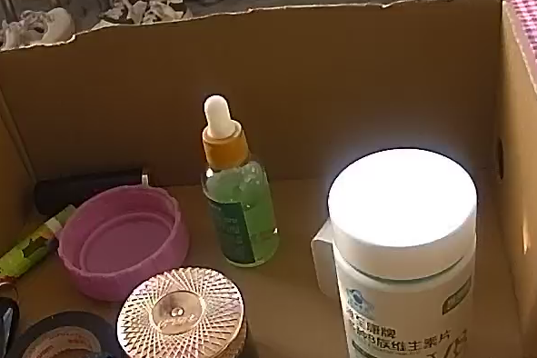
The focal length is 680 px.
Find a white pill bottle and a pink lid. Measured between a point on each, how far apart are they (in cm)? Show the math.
White pill bottle: at (403, 206), depth ≈ 22.0 cm
Pink lid: at (126, 235), depth ≈ 35.6 cm
Offset in the image plane ≈ 13.7 cm
Depth offset = 35.6 − 22.0 = 13.6 cm
Distance = √(offset in the image plane² + depth offset²) = √(13.7² + 13.6²) = 19.3 cm
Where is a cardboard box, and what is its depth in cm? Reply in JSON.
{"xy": [323, 84], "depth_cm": 35.3}
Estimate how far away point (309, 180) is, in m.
0.394
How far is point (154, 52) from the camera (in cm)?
34.5
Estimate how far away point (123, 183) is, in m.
0.377
